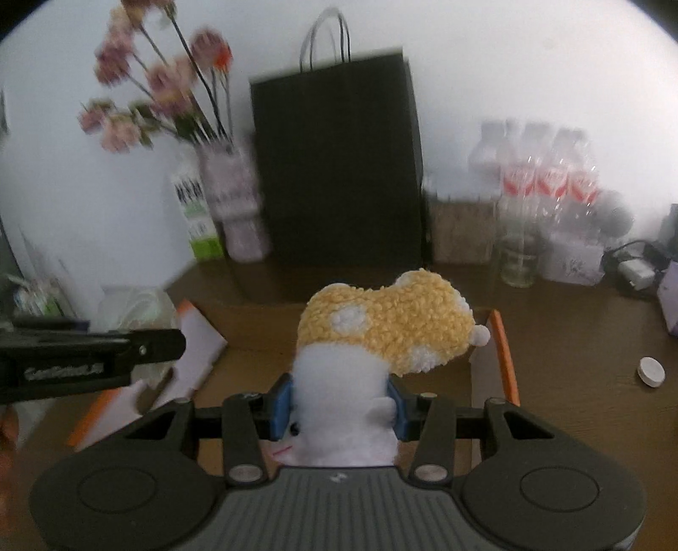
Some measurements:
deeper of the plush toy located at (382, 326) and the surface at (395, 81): The surface at (395, 81)
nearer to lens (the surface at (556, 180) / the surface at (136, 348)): The surface at (136, 348)
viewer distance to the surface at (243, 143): 46.6 centimeters
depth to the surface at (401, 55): 30.5 centimeters
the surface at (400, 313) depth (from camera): 14.9 centimeters
